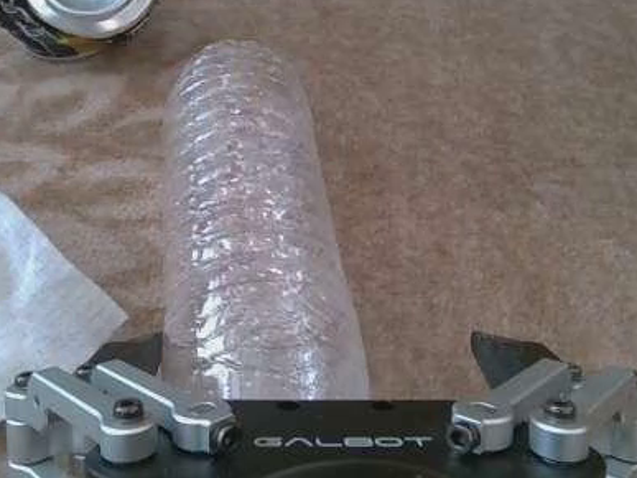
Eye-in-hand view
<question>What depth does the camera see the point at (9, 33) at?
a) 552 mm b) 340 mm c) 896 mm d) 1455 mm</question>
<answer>b</answer>
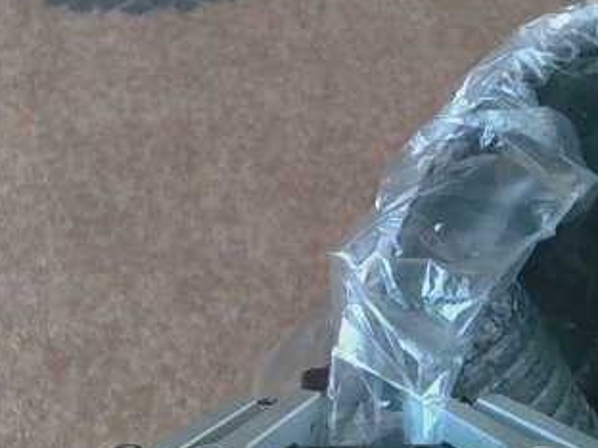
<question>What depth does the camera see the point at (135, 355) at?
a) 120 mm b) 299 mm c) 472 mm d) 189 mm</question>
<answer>c</answer>
